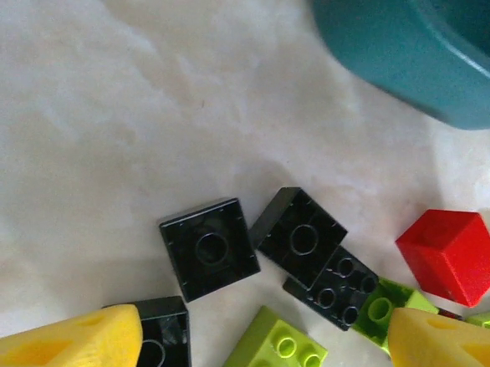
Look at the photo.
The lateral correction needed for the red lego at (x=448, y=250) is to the right.
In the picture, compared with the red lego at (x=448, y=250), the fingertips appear lower.
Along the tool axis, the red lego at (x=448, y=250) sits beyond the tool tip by 2.5in.
